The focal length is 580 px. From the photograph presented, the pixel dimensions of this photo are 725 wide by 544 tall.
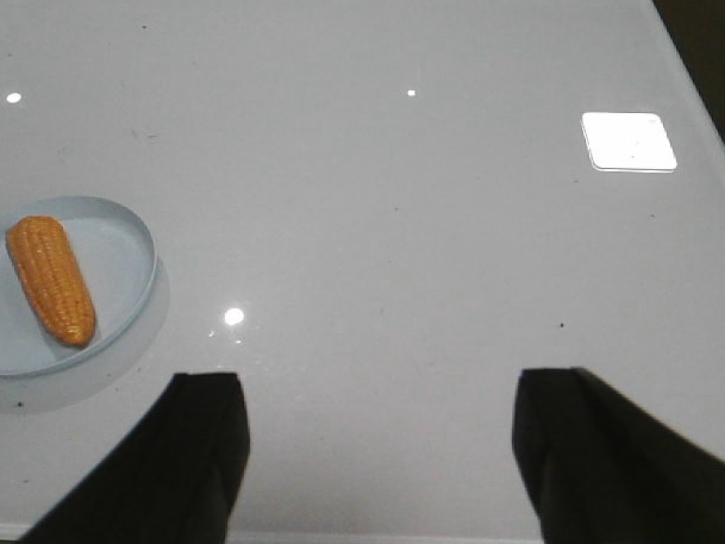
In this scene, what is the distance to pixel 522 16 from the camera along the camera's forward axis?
2.509 ft

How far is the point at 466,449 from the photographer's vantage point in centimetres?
43.0

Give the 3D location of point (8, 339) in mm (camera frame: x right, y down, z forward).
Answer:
(-289, 55, 487)

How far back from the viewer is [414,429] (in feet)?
1.442

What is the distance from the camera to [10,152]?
0.618 meters

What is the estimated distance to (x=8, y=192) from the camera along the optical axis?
23.02 inches

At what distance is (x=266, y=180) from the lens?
1.939ft

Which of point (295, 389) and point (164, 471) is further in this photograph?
point (295, 389)

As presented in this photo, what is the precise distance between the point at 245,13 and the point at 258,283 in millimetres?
439

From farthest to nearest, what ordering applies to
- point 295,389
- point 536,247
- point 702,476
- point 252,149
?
point 252,149
point 536,247
point 295,389
point 702,476

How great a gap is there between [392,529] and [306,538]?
0.057 m

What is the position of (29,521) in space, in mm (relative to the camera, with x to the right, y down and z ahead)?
(-225, 169, 405)

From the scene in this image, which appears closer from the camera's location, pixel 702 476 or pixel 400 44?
pixel 702 476

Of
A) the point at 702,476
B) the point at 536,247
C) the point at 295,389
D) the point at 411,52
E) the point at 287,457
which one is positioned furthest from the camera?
the point at 411,52

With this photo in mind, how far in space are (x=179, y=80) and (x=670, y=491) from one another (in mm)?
710

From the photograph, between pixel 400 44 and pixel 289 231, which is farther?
pixel 400 44

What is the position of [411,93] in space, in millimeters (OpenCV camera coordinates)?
(56, -206, 672)

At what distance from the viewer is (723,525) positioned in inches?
2.66

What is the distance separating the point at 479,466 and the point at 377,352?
11.4cm

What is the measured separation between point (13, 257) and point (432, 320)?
352mm

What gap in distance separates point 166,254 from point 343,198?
0.572 feet

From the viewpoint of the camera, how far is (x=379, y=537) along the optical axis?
39.7cm

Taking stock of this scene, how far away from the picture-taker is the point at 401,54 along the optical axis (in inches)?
28.24
